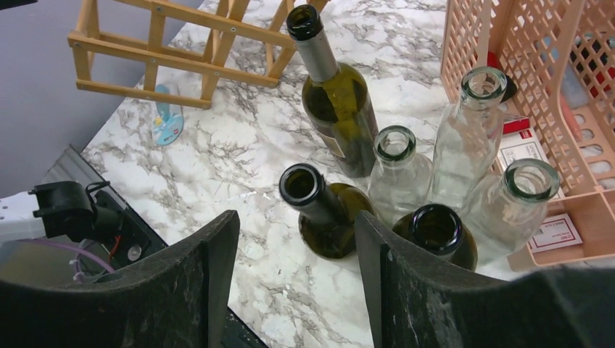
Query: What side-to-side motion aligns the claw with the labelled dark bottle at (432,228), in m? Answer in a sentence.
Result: The off-center distance of the labelled dark bottle at (432,228) from the gripper centerline is 0.071 m to the right.
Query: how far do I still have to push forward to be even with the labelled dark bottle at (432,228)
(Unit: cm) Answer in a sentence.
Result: Looking down the gripper's axis, the fingertips are behind the labelled dark bottle at (432,228) by 0.5 cm.
